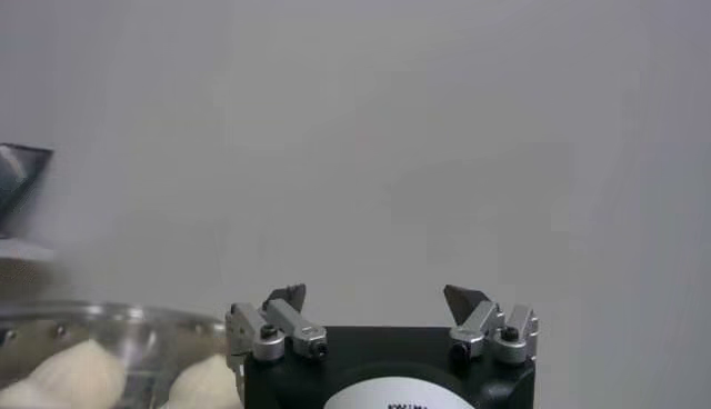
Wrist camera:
How far from the camera would you say the surface at (x=370, y=389) is? Seen from the camera, the surface at (x=370, y=389) lies at a depth of 12.6 centimeters.
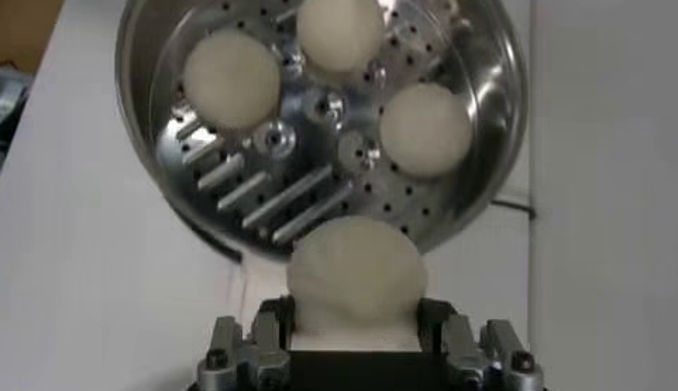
How far from the camera would you say the surface at (x=613, y=75) is? Seen from the camera, the surface at (x=613, y=75) lies at a depth of 46.2 centimeters.
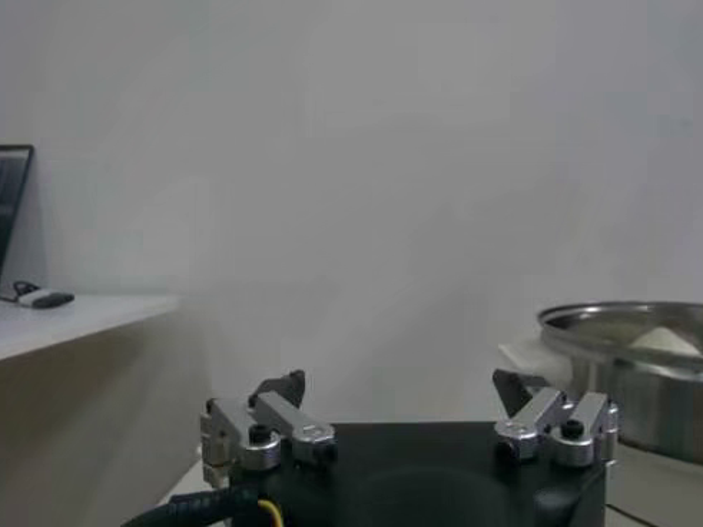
How far from the camera would you say the surface at (x=576, y=279) is? Seen from the camera, the surface at (x=576, y=279) lies at a depth of 68.3 centimeters.
